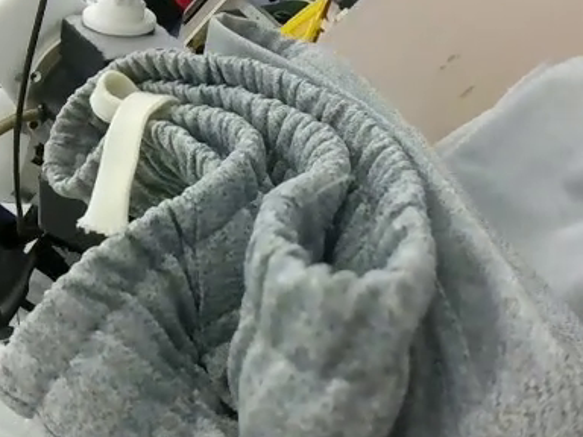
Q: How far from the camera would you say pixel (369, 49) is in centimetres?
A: 55.4cm
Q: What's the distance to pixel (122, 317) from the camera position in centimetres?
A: 8.8cm
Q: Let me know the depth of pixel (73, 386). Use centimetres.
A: 8.3cm
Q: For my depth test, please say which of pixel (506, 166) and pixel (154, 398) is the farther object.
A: Pixel (506, 166)
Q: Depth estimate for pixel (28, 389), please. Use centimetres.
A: 8.1cm
